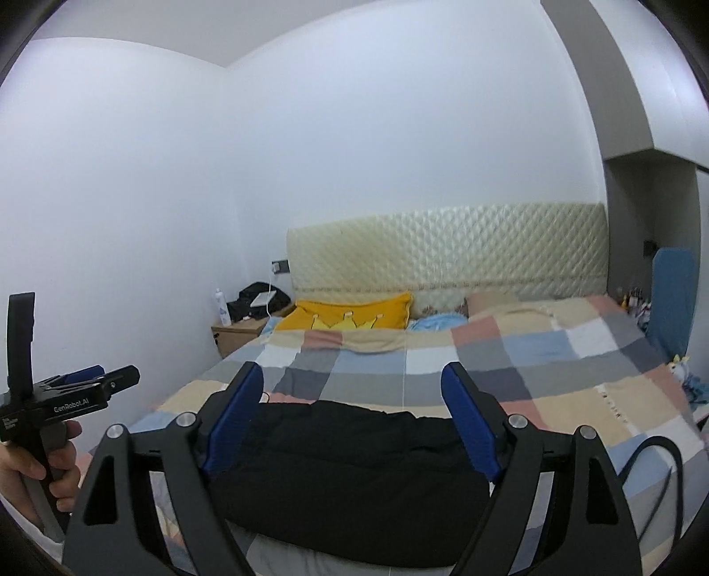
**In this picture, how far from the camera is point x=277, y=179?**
155.2 centimeters.

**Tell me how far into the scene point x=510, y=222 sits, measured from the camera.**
107.0 centimeters.

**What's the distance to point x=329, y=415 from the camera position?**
48.6 centimeters.

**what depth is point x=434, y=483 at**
33.0 centimeters.

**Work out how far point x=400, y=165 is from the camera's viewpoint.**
127.3 centimeters.

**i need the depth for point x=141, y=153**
100.3 centimeters.

